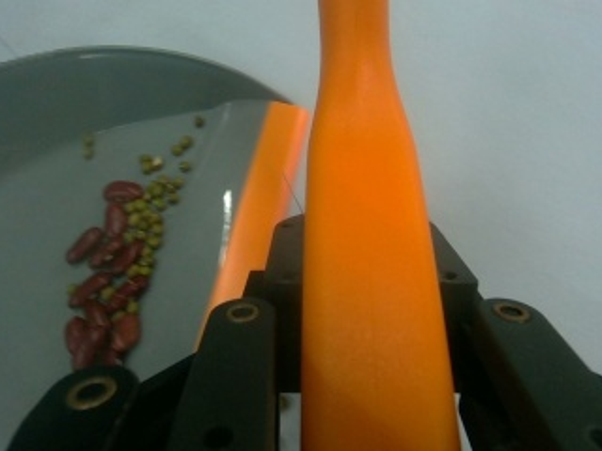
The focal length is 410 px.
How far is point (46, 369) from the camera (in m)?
0.14
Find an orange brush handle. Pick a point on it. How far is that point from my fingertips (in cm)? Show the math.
Where the fingertips would meet: pixel (347, 249), depth ≈ 11.2 cm
Orange brush handle: pixel (379, 401), depth ≈ 6.3 cm
Ahead = object depth − fingertip depth = 6.3 − 11.2 = -4.9 cm
Right of the fingertips ≈ 0.1 cm
Down from the fingertips ≈ 2.1 cm
Straight-line distance = √(ahead² + right² + down²) = √((-4.9)² + 0.1² + 2.1²) = 5.3 cm
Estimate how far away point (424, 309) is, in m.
0.07
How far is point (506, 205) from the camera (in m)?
0.14
